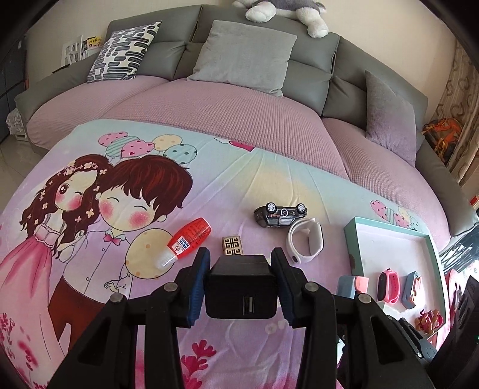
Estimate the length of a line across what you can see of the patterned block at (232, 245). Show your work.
Actual size ≈ 2.2 cm
Opposite edges: (222, 246), (241, 245)
Apparent size = sqrt((241 - 222)^2 + (246 - 245)^2) = 19 px
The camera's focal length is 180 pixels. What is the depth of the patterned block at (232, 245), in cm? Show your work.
Distance = focal length * actual size / apparent size = 180 * 2.2 / 19 = 20.8 cm
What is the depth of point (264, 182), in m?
0.293
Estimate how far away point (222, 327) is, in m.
0.157
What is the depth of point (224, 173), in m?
0.289
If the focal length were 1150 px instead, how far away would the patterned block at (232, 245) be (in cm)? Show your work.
Distance = focal length * actual size / apparent size = 1150 * 2.2 / 19 = 133.2 cm
